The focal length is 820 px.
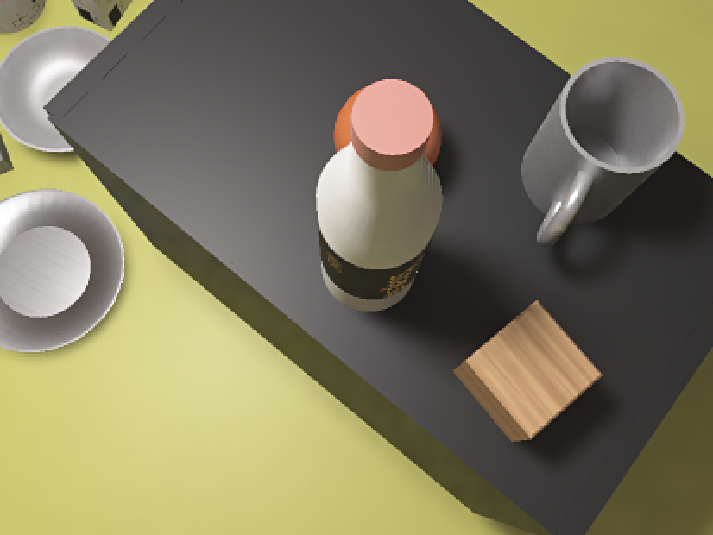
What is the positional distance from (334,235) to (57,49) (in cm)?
63.8

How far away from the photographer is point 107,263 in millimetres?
839

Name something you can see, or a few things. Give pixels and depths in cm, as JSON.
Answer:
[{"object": "mug", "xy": [612, 130], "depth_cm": 52.6}]

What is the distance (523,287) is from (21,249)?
55.6 cm

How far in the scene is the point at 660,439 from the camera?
0.823 meters

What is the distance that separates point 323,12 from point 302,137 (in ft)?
0.308

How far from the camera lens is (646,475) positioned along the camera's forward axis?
81.5 cm

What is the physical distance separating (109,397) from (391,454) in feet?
0.923

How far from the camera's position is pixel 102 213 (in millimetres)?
847

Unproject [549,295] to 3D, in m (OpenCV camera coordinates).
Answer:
(0.123, 0.018, 0.520)

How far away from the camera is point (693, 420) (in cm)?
82.8

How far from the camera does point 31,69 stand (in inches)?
34.92

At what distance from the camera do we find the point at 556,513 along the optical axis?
0.490 m

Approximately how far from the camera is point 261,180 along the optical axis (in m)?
0.534

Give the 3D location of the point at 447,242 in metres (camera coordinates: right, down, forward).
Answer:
(0.059, -0.016, 0.527)
